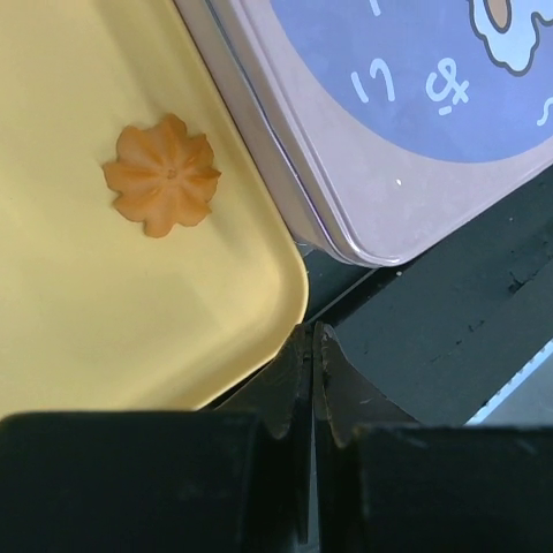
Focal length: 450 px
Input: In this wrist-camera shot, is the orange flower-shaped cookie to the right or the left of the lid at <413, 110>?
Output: Left
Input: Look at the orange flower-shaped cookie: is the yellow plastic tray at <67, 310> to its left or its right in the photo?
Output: Left
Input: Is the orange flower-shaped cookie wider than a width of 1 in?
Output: Yes
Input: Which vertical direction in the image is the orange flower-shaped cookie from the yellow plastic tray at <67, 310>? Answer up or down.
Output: Up
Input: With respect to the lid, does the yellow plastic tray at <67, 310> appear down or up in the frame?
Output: Down
